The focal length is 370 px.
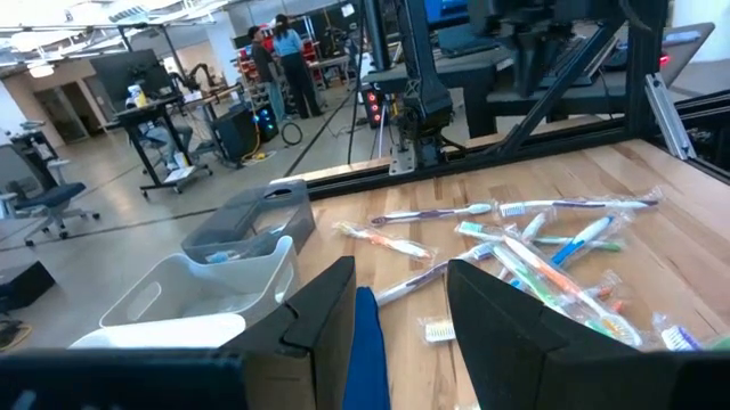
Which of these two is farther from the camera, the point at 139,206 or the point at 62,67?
the point at 62,67

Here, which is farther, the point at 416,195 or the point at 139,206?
the point at 139,206

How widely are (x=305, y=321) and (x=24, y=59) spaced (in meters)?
6.444

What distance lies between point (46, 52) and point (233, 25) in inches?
91.32

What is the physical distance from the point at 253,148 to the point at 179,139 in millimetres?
818

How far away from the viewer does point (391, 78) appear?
41.66 inches

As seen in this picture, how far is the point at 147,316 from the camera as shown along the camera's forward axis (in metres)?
0.446

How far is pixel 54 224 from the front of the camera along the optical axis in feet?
12.795

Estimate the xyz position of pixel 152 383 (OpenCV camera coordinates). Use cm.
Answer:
(-2.1, 1.7, 3.6)

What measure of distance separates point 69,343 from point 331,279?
2.752 metres

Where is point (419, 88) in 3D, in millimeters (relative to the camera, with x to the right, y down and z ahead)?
(85, -202, 620)

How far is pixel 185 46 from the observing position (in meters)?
4.839

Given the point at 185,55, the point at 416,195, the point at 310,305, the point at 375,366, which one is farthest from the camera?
the point at 185,55

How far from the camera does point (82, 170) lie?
16.356 feet

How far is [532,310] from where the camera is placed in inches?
2.85

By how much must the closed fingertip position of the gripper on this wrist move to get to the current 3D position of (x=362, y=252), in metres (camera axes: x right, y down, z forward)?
(-0.019, 0.045, 0.428)

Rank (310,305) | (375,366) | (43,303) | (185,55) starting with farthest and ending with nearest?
(185,55) > (43,303) > (375,366) > (310,305)

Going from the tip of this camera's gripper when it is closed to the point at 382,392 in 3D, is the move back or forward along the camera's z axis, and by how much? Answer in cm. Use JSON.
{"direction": "forward", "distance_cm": 21.2}

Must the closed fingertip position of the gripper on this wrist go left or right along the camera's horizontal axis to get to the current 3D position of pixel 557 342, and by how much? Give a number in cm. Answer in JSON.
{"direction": "right", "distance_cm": 2.1}

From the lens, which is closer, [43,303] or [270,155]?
[43,303]

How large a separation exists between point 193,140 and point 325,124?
1.617 m

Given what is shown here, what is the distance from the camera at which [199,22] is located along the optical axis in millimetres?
4863

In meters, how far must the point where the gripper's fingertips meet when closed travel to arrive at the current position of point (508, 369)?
0.044

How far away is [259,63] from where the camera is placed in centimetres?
484.7

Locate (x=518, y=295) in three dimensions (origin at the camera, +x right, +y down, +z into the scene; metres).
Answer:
(0.032, 0.019, 0.079)

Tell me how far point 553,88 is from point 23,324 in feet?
10.788

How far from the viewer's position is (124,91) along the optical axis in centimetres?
348.1
